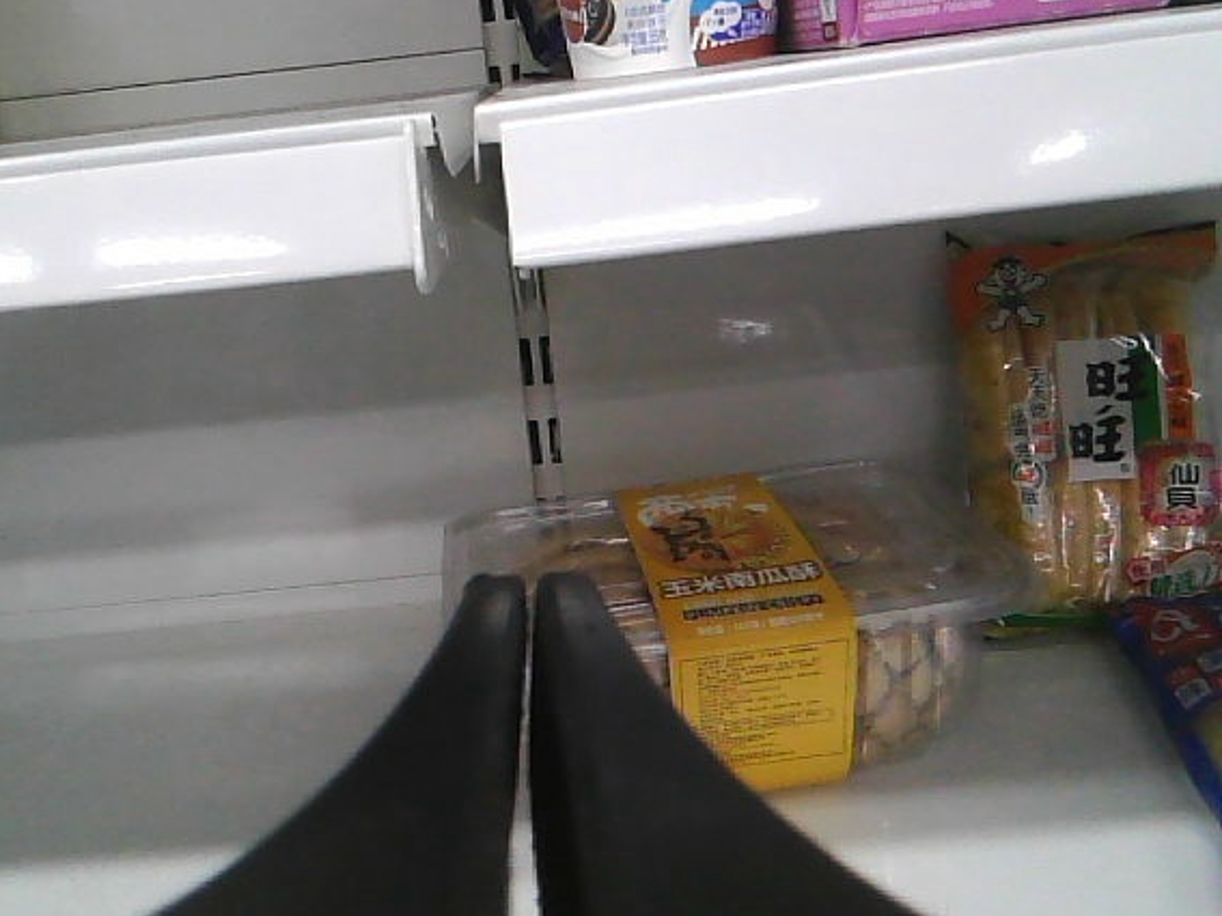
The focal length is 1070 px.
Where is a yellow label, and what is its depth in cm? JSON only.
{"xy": [755, 615], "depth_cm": 41.0}
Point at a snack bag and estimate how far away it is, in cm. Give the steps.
Pixel: (1089, 440)
Opposite edges: (1080, 243), (1114, 600)
Size in pixels = √((1114 - 1080)² + (600 - 243)²) = 359 px
Actual size ≈ 17.3 cm
Depth = focal length · actual size / size in pixels = 1070 · 17.3 / 359 = 51.6 cm
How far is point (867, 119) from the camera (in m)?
0.20
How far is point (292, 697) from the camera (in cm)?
56.1
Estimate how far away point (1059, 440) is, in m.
0.52
